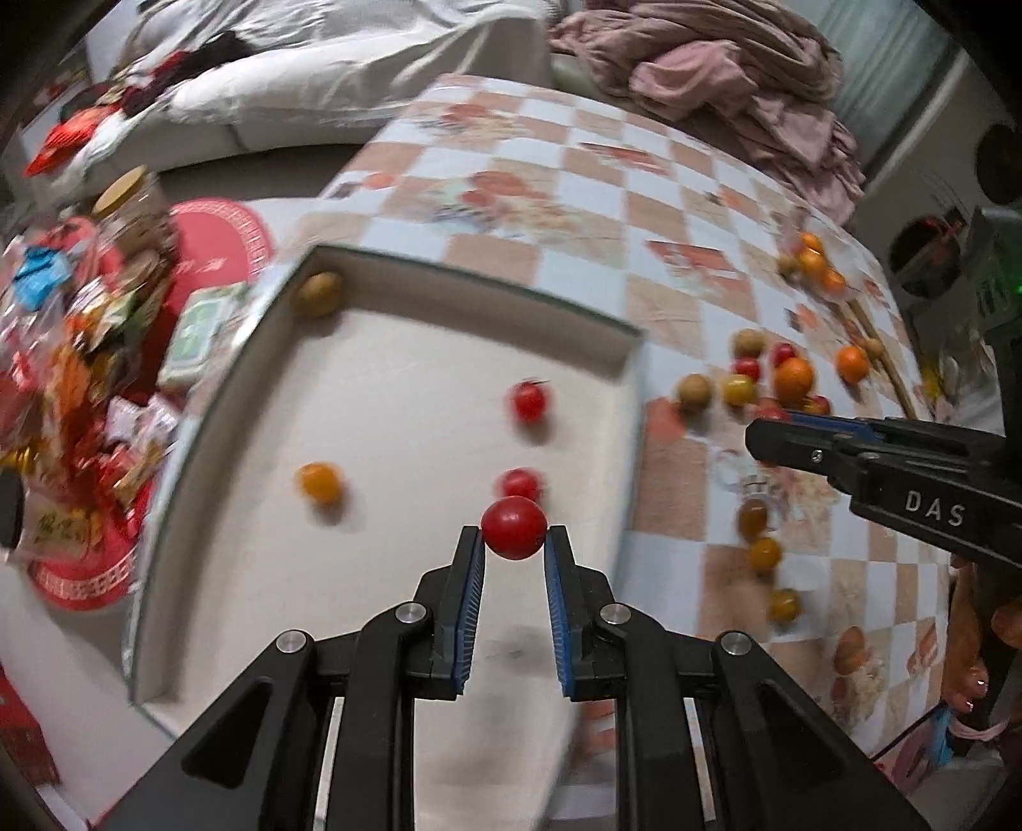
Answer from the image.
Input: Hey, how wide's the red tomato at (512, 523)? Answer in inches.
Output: Best guess: 0.8 inches.
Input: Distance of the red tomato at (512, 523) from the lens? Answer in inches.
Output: Looks like 4.5 inches.
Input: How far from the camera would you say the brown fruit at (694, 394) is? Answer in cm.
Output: Somewhere near 22.0 centimetres.
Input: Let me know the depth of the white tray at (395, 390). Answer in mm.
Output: The white tray at (395, 390) sits about 207 millimetres away.
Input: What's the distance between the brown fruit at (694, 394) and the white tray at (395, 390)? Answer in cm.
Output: Looks like 17.3 centimetres.
